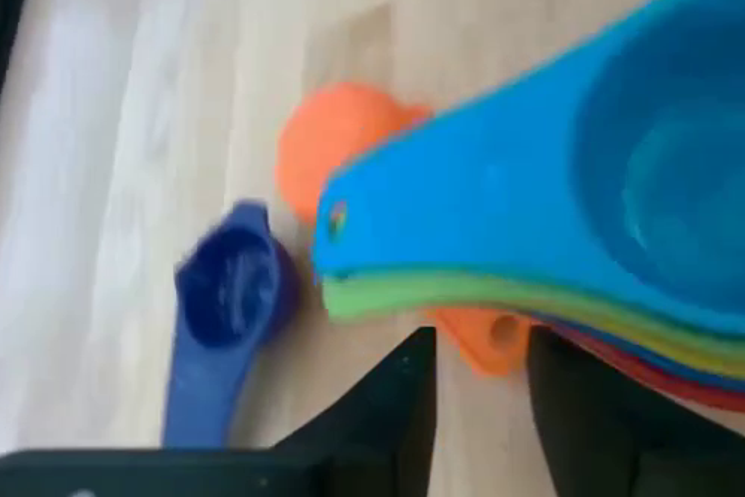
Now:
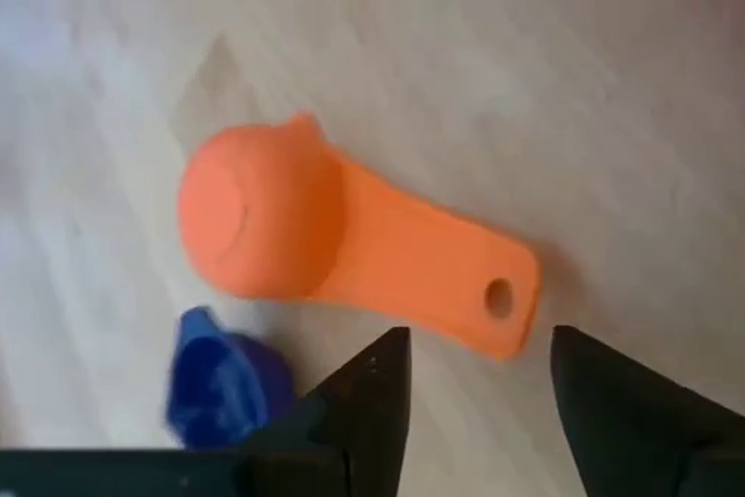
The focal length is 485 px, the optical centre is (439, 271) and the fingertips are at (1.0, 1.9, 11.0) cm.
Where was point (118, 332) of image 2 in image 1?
[160, 164]
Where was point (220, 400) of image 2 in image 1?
[228, 282]
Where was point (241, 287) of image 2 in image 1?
[307, 209]
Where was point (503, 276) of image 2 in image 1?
[510, 314]
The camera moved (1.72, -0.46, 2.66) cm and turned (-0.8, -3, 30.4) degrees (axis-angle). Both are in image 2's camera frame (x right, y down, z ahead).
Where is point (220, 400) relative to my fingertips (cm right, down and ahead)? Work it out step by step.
In image 1: (228, 282)
Lens distortion: small
Corrected for the turn = (228, 282) rotated by (0.8, 3, -30.4) degrees = (289, 372)
Disparity in x = 289 − 220 = 69 px
Pixels from centre = 289 − 439 = -150 px
Depth = (focal length × move right − pixels from centre × move ahead) / disparity = (485 × 1.72 − (-150) × 2.66) / 69 = (834.2 − (-399)) / 69 = 1233.2 / 69 = 17.9 cm
Right of the camera = (x − centre x) × depth / focal length = (220 − 439) × 17.9 / 485 = -8.1 cm
Down from the camera = (y − centre y) × depth / focal length = (400 − 271) × 17.9 / 485 = 4.8 cm
Offset = (right, down, depth) − fingertips = (-8.1, 4.8, 17.9) − (1.0, 1.9, 11.0) = (-9.1, 2.9, 6.9) cm
Between the fingers? no
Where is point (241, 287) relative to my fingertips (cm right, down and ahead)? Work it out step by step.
In image 1: (307, 209)
Lens distortion: small
Corrected for the turn = (307, 209) rotated by (0.8, 3, -30.4) degrees = (318, 271)
Disparity in x = 318 − 241 = 77 px
Pixels from centre = 318 − 439 = -121 px
Depth = (focal length × move right − pixels from centre × move ahead) / disparity = (485 × 1.72 − (-121) × 2.66) / 77 = (834.2 − (-321.86)) / 77 = 1156.06 / 77 = 15.0 cm
Right of the camera = (x − centre x) × depth / focal length = (241 − 439) × 15.0 / 485 = -6.1 cm
Down from the camera = (y − centre y) × depth / focal length = (287 − 271) × 15.0 / 485 = 0.5 cm
Offset = (right, down, depth) − fingertips = (-6.1, 0.5, 15.0) − (1.0, 1.9, 11.0) = (-7.1, -1.4, 4.0) cm
Between the fingers? no
